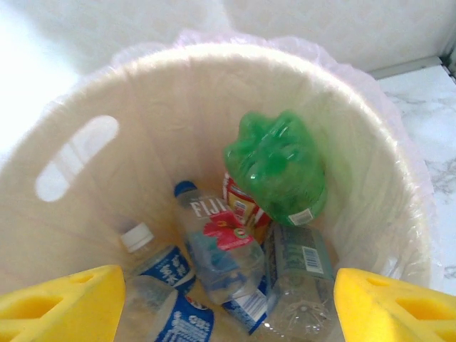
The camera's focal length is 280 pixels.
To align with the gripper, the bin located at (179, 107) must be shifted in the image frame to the right.
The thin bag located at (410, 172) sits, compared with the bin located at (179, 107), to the right in the photo.
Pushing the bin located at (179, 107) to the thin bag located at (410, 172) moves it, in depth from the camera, closer
